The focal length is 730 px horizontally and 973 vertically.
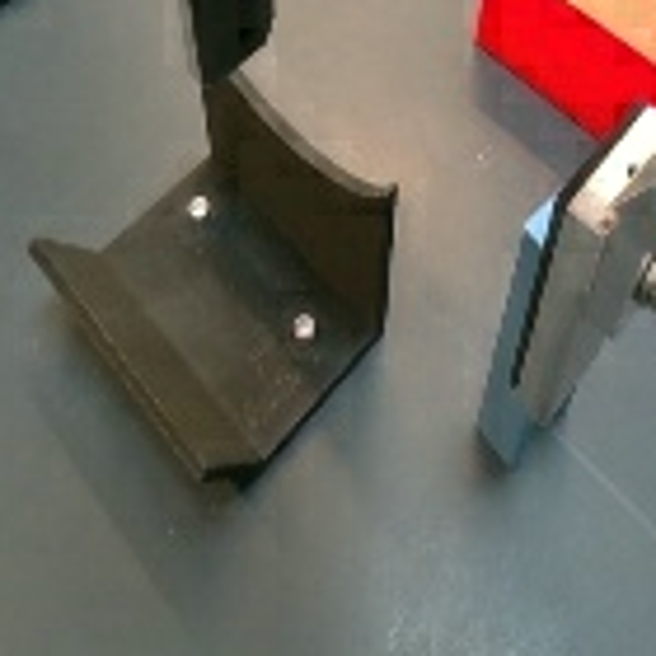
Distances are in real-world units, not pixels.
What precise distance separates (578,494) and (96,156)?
274mm

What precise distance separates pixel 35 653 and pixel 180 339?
0.114 m

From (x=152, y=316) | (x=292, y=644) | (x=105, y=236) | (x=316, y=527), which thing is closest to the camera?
(x=292, y=644)

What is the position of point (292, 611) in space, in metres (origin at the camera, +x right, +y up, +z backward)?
(-0.014, -0.084, -0.288)

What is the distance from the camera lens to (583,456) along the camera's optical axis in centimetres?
31.6

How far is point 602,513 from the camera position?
0.305m

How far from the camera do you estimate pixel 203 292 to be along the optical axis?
345 mm

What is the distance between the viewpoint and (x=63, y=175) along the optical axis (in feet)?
1.269

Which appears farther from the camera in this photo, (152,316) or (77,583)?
(152,316)

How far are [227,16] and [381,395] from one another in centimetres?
18.2

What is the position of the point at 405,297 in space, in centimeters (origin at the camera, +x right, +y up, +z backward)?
(3.7, 1.1, -35.3)

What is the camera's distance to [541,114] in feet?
1.334

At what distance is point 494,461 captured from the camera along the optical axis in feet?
1.035

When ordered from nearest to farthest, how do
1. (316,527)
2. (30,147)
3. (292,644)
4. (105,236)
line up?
(292,644) < (316,527) < (105,236) < (30,147)

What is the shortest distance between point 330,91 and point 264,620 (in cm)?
22.8

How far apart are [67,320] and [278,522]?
12.8 centimetres

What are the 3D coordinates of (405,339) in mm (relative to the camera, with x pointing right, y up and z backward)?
(36, -4, -342)

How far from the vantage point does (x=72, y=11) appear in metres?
0.445

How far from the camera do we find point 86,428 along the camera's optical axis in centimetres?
32.2

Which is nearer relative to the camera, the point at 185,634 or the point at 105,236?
the point at 185,634

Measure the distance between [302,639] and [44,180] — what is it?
0.747 feet

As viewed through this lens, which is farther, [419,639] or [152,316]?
[152,316]

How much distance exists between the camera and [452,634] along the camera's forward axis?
0.931 ft
